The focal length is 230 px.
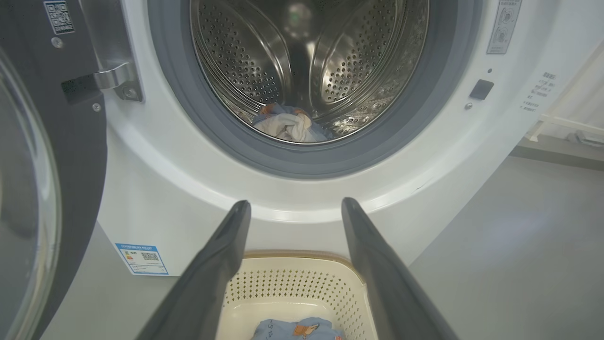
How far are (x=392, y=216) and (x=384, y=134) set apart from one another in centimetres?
14.1

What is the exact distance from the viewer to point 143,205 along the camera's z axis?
31.4cm

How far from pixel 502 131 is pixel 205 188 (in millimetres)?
402

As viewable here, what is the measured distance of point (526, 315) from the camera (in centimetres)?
52.3

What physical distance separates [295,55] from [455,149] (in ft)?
1.279

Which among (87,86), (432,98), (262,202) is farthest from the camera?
(262,202)

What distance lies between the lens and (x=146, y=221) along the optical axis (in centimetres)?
33.3

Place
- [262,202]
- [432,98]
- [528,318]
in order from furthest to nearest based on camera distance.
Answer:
1. [528,318]
2. [262,202]
3. [432,98]

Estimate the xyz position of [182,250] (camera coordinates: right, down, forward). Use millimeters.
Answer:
(-202, 147, 386)

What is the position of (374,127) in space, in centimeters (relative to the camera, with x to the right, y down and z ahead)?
(11.1, -5.5, 35.4)

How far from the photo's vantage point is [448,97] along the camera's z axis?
27.6 centimetres

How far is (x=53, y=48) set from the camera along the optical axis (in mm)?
146

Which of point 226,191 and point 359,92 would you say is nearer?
point 226,191

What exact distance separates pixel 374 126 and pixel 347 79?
27.7 centimetres

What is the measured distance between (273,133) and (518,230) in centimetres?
88.1

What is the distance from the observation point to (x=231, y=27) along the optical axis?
48.0 cm

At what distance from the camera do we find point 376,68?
56.0cm

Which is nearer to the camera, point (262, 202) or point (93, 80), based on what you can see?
point (93, 80)

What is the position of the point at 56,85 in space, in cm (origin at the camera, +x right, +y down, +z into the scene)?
(-17.1, -5.4, 15.1)

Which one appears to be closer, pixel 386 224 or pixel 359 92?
pixel 386 224

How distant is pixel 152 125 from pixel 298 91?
0.395 meters

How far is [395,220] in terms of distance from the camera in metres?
0.386

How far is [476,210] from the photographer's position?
2.620 feet
